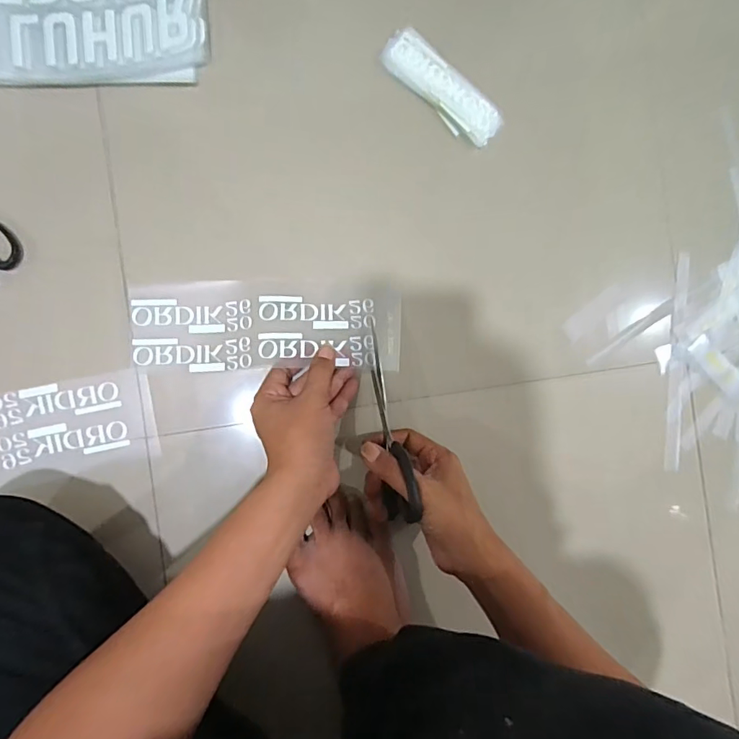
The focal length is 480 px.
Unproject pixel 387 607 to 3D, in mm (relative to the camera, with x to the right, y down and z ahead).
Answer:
(18, 229, 465)

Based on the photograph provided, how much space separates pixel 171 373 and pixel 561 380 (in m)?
0.438

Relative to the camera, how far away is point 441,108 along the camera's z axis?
0.513m

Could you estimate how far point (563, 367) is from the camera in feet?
1.783

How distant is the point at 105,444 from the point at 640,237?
61.3cm

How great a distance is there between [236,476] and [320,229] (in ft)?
0.958

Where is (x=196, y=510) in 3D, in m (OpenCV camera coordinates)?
(-0.184, 0.150, 0.516)

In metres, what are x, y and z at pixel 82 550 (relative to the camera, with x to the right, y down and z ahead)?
(-0.230, 0.146, 0.388)

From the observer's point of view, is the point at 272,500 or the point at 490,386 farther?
the point at 490,386

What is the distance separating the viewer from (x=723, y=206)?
1.821ft

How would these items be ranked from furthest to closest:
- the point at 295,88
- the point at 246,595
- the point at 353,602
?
the point at 295,88
the point at 353,602
the point at 246,595

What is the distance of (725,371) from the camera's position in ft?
1.838

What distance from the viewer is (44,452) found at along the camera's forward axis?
47.1cm

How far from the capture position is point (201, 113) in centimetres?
48.6

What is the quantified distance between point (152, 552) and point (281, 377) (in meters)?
0.218

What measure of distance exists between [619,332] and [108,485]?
0.567 metres

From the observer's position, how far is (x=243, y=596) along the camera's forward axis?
13.58 inches

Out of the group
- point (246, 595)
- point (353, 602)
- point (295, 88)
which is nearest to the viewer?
point (246, 595)

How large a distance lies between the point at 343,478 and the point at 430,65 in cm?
44.2

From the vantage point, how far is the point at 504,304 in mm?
533

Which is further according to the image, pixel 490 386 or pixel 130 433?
pixel 490 386

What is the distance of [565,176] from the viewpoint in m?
0.532

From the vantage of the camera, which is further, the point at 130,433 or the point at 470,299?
the point at 470,299
